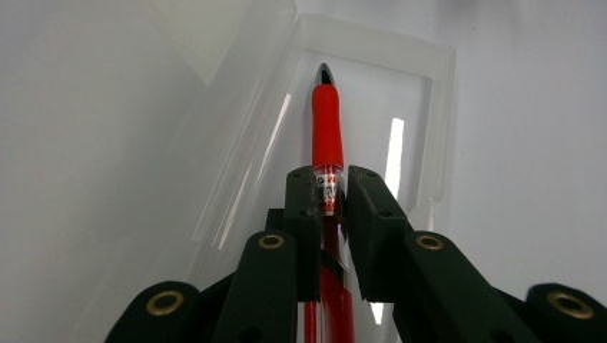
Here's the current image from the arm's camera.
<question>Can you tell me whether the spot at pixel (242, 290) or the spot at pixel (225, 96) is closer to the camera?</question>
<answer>The spot at pixel (242, 290)</answer>
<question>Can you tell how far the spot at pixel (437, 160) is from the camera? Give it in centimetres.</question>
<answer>About 13.6 centimetres</answer>
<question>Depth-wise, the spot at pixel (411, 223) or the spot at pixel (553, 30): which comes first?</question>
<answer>The spot at pixel (411, 223)</answer>
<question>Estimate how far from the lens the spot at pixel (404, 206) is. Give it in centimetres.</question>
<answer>About 12.6 centimetres</answer>
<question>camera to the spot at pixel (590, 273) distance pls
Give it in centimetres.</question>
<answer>About 11.8 centimetres</answer>
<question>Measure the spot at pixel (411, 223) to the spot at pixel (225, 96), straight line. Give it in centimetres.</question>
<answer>About 10.0 centimetres</answer>
